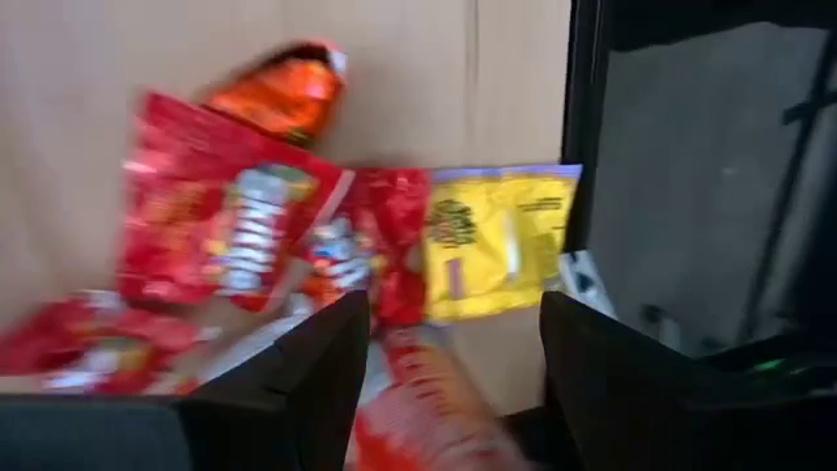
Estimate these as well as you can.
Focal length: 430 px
Q: How far forward is the yellow candy packet, measured from the fingertips along where the gripper points? Use a full sentence.
A: Ignoring sideways offset, the yellow candy packet is ahead of the fingertips along the gripper's pointing direction by 0.105 meters.
Q: pointing line of jaws within 0.013 meters of the yellow candy packet
A: no
